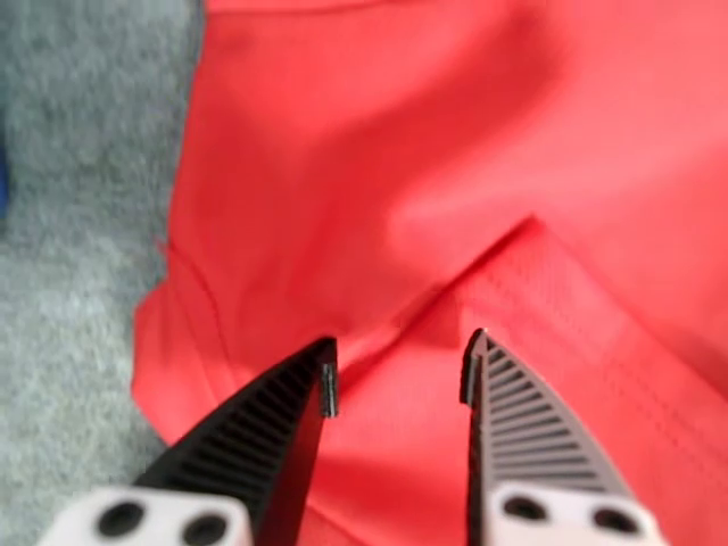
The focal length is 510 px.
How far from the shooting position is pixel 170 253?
0.129 m

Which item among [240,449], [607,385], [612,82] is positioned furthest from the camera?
[607,385]

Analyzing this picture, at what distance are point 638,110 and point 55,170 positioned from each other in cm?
14.5

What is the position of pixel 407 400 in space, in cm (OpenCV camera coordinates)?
(1.2, 3.4, 13.6)

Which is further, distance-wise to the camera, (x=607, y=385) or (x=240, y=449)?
(x=607, y=385)

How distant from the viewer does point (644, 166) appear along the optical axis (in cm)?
12.4

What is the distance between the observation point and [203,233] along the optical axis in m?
0.129

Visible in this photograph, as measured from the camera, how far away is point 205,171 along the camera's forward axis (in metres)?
0.127

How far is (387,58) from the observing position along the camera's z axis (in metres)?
0.120

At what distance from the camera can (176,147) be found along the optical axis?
13.0 centimetres

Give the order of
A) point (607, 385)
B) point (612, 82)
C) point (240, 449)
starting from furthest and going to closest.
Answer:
1. point (607, 385)
2. point (612, 82)
3. point (240, 449)

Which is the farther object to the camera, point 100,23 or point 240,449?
point 100,23

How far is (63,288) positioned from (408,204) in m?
0.098

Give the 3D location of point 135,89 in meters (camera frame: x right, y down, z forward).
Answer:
(-0.056, -0.045, 0.127)

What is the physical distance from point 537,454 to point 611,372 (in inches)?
2.58

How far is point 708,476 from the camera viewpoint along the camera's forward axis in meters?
0.143

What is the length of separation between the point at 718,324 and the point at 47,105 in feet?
0.595

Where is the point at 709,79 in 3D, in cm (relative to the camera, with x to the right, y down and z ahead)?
(8.1, -4.6, 12.0)

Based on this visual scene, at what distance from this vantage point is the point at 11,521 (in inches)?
6.48

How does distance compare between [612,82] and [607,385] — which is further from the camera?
[607,385]

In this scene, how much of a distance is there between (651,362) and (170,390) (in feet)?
0.413

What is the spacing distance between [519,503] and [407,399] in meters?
0.062

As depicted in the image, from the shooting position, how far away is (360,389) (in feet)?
0.446
